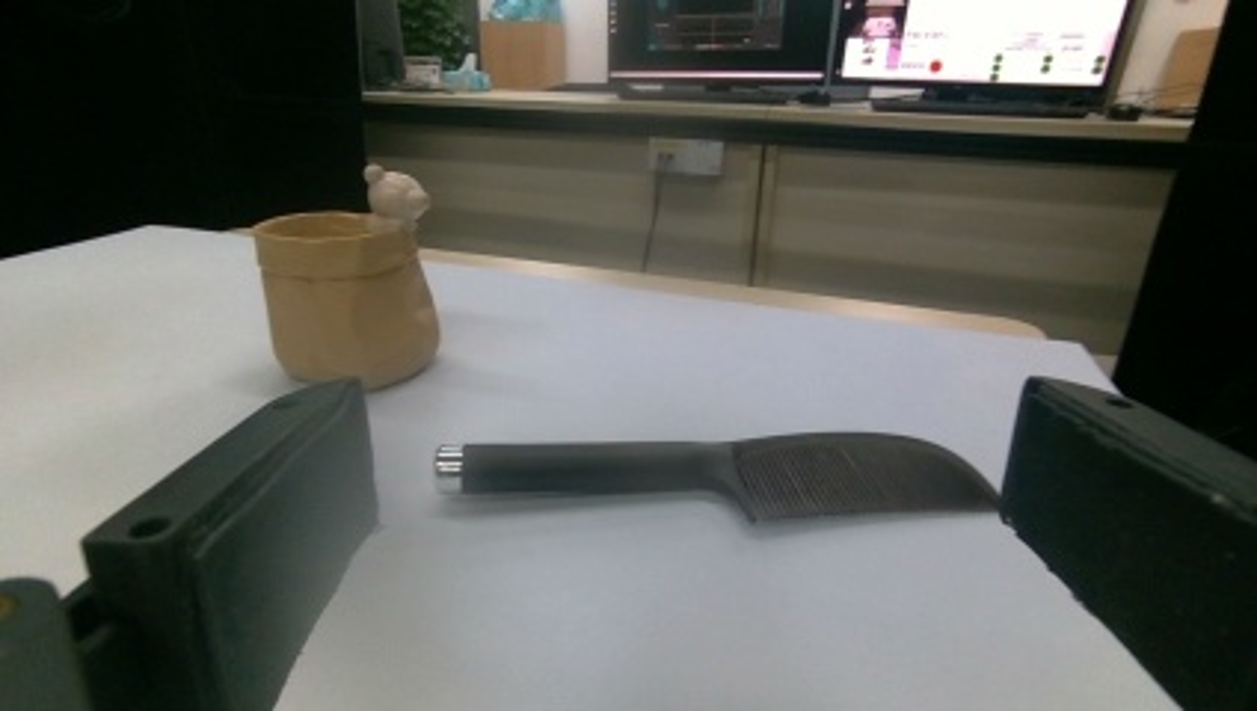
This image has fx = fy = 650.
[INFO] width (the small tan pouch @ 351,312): 3.1 inches
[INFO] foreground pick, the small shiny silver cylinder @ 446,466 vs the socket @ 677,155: the small shiny silver cylinder
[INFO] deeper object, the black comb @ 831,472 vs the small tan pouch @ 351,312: the small tan pouch
